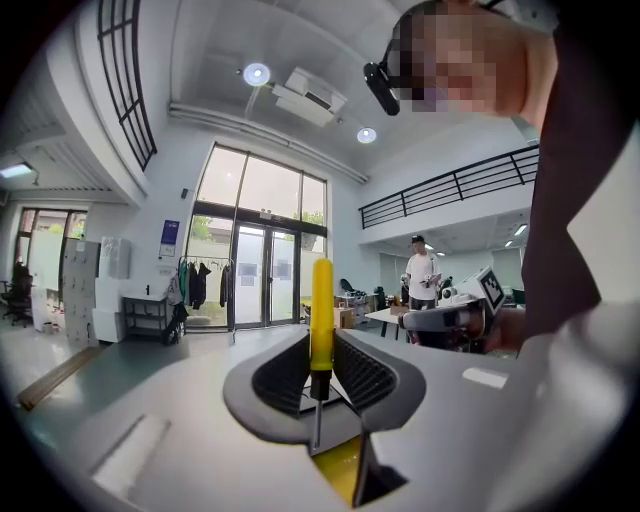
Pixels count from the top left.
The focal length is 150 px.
Query: Along the viewing direction, how far away is pixel (400, 195)?
Result: Around 403 cm.
Query: Work out how far pixel (343, 261) is from the camera's viewpoint.
Result: Around 454 cm.
Query: Where along the depth axis is pixel (279, 142), counting from the camera?
Result: Around 348 cm.
Query: i need the depth for pixel (370, 192)
Result: Around 500 cm.
Query: How much distance lies between pixel (343, 261) and pixel (370, 192), point to point?
Result: Around 270 cm.
